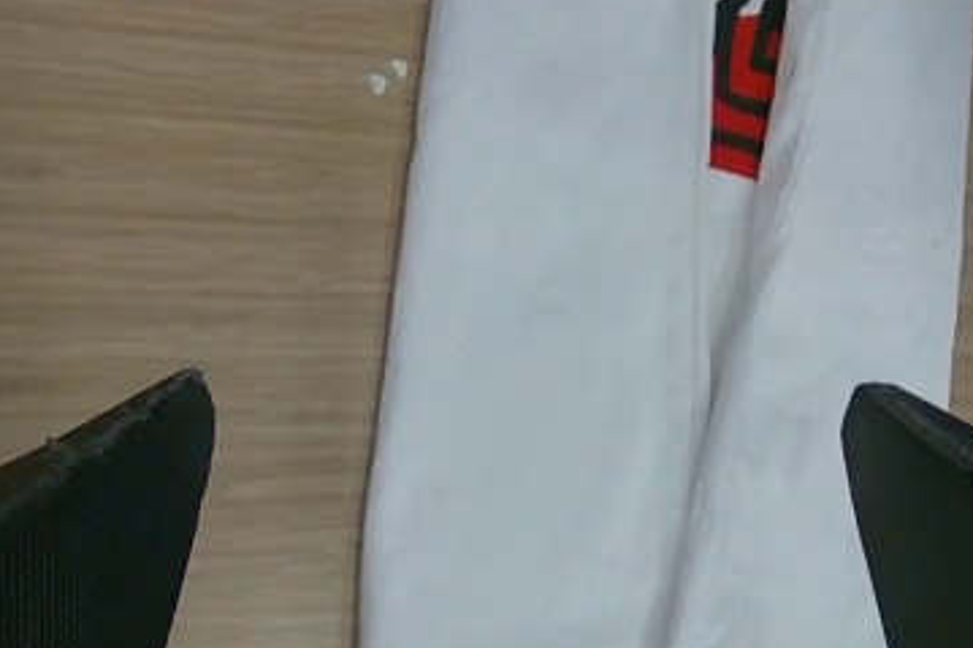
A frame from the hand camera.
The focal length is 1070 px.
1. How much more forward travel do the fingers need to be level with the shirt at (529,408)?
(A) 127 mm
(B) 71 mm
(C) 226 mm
A
